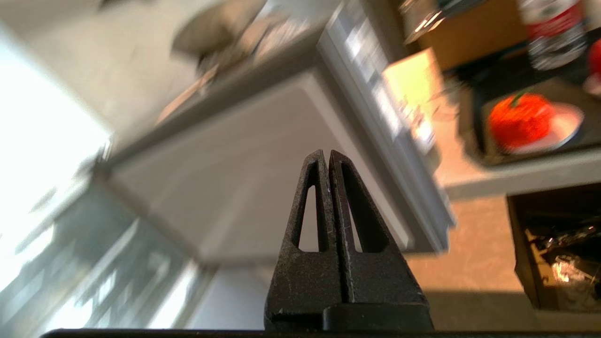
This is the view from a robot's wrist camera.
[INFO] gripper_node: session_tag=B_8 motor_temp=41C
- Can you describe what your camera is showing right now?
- My closed black gripper is in front of a blurry, tilted scene with a large pale boxy object on the left and a counter on the right holding a dark tray, a red-orange item and a bottle.
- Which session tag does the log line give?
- The session tag in the log line is B_8.
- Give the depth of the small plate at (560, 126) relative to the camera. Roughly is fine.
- Its depth is about 43 centimeters.
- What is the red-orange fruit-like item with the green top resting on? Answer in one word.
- Plate
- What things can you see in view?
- I can see my black gripper fingers, a large pale boxy object, a counter, a dark tray, a small plate, a red-orange fruit-like item, part of a clear bottle and an open drawer.
